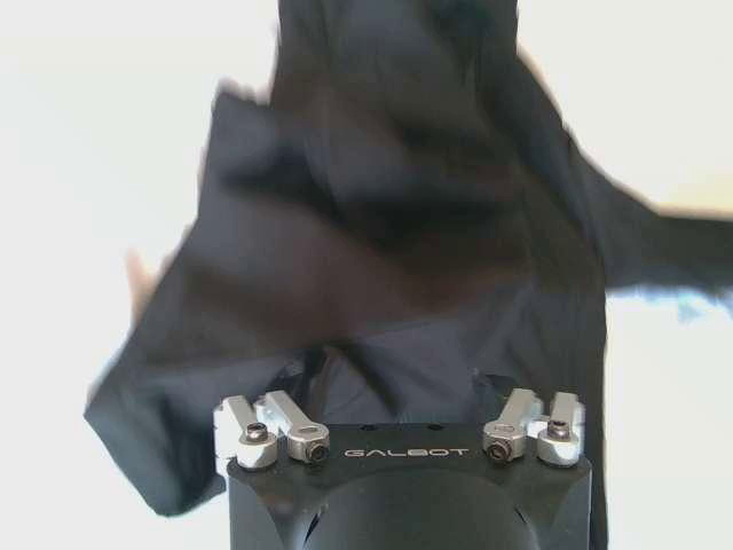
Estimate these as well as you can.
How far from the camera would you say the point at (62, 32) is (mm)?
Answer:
The depth is 325 mm.
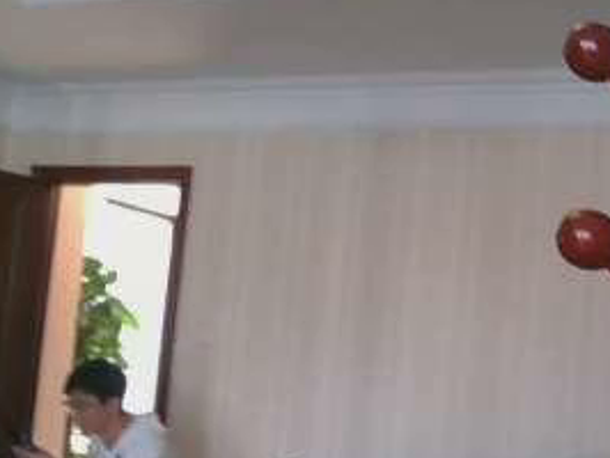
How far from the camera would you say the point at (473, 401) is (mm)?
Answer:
The depth is 3623 mm.
